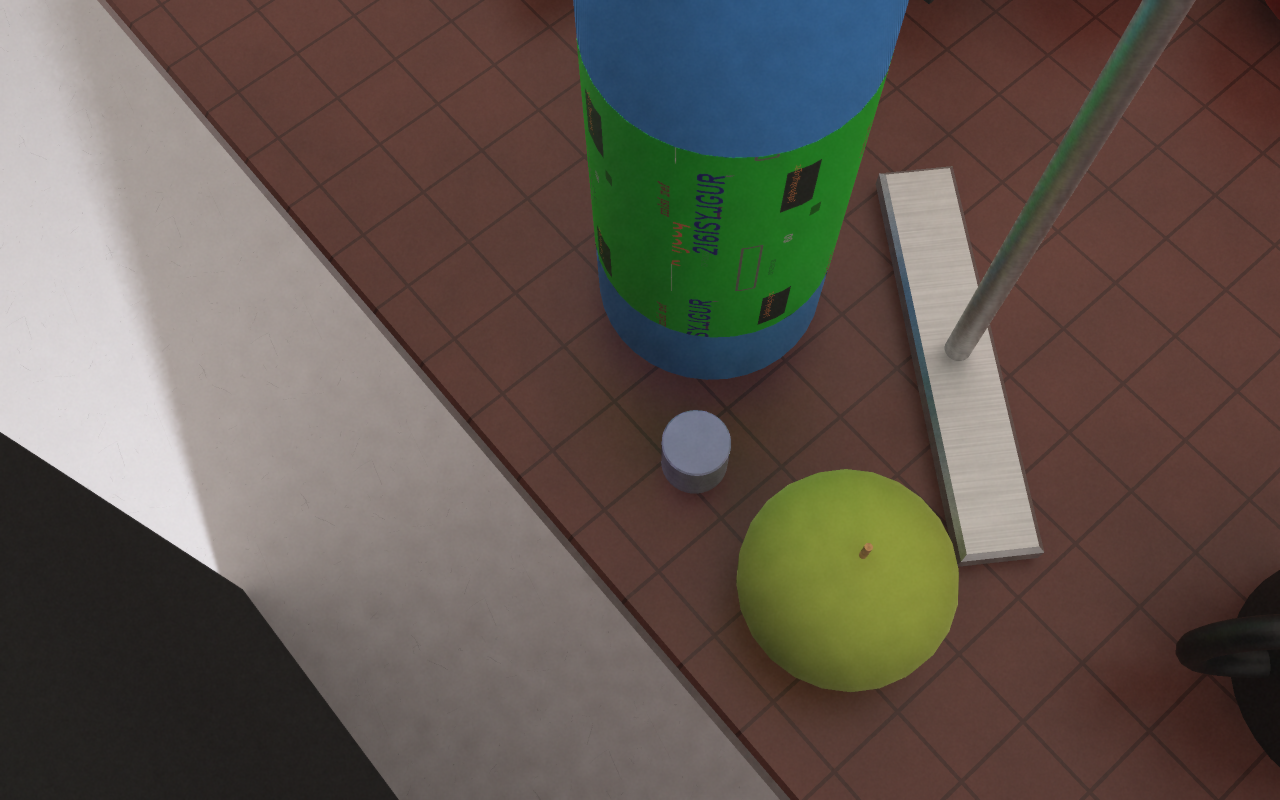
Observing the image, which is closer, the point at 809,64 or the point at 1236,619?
the point at 809,64

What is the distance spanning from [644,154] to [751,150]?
0.032 m

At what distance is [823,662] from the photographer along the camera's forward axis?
0.366 metres

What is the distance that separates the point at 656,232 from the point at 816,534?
10.5 cm

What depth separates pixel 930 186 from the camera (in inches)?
18.51

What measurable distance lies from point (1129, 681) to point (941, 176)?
0.667ft

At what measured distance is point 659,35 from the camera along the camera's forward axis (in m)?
0.272

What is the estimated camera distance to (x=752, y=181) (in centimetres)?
32.1

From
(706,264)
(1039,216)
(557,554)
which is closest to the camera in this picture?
(1039,216)

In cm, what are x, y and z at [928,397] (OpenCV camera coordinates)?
(10.7, -0.1, 43.9)

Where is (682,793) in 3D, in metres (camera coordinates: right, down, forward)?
(0.042, 0.387, 1.161)

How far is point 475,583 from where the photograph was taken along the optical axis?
4.061ft

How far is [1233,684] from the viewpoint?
0.410 metres

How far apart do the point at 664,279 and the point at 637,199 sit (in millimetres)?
43

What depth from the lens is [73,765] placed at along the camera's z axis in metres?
0.478

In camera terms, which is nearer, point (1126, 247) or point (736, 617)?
point (736, 617)

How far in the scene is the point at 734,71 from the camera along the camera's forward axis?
0.276 meters

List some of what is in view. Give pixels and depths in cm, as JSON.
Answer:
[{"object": "cylinder", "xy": [695, 451], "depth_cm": 41.9}]
